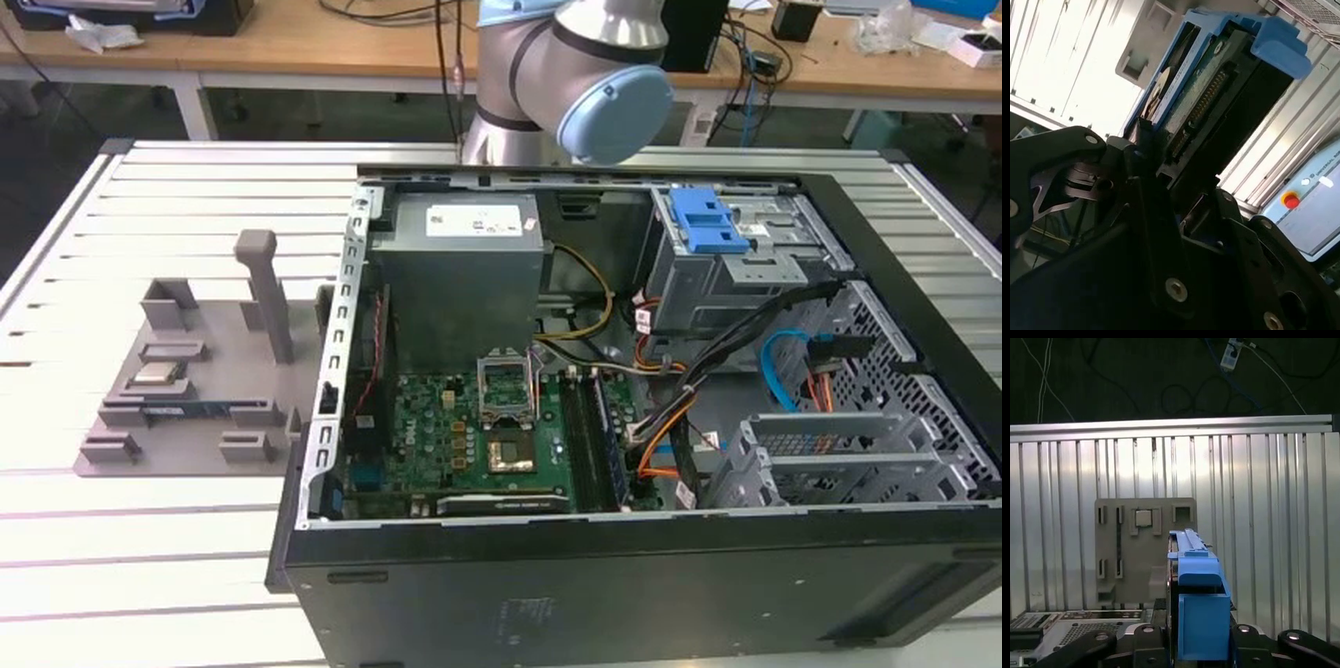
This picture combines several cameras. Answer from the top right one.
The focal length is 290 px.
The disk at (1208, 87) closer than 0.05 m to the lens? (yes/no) No.
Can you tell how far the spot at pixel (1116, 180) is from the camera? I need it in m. Estimated at 0.113 m.
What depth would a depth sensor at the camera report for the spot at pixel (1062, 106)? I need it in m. Roughly 0.555 m.
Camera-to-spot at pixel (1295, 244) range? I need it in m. 0.736 m.
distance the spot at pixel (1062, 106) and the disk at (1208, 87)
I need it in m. I'd say 0.510 m.
